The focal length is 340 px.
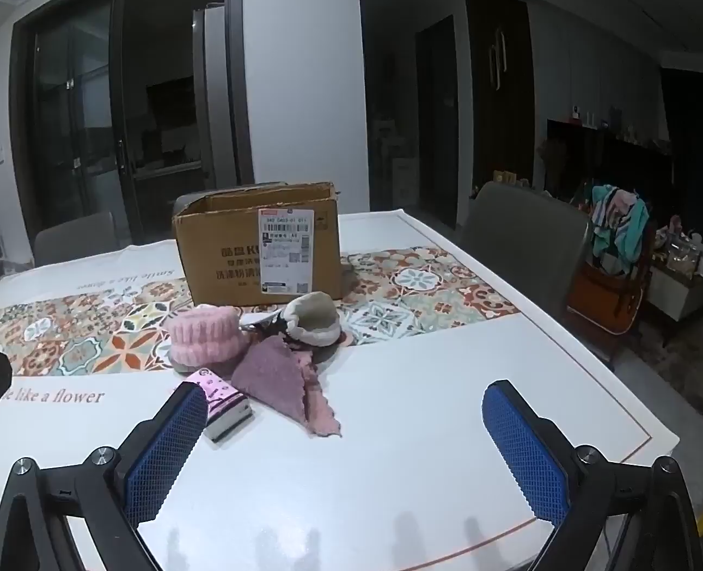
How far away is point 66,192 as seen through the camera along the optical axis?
1410mm

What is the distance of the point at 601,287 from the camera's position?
48.12 inches

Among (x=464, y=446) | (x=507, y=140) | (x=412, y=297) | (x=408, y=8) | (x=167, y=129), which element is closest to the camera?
(x=464, y=446)

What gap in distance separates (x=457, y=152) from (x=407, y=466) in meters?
3.033

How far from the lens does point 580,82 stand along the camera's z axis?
7.501 ft

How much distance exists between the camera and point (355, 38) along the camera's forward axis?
1342 millimetres

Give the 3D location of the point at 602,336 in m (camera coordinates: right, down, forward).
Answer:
(1.164, 0.236, 1.225)

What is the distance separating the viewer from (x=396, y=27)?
301.6cm

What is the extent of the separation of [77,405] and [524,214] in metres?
0.771

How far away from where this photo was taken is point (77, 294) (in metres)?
0.552

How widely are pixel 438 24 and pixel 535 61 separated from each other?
3.248 ft

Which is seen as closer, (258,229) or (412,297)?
(258,229)

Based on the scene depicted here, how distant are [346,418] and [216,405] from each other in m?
0.119

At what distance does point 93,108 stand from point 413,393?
2.077 meters

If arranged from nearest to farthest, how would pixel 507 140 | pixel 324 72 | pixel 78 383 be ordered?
pixel 78 383, pixel 324 72, pixel 507 140

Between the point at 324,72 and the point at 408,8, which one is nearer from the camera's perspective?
the point at 324,72

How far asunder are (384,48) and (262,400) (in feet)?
13.496

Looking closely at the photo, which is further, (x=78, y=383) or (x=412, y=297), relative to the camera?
(x=412, y=297)

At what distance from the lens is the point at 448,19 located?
222.1 cm

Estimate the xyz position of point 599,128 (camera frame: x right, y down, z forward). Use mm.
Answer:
(2562, -1604, 2465)

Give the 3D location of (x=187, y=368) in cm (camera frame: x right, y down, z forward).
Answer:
(-18.1, 9.2, 33.4)

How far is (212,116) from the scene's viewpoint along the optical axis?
1.544 meters

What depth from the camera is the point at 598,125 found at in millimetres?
2497
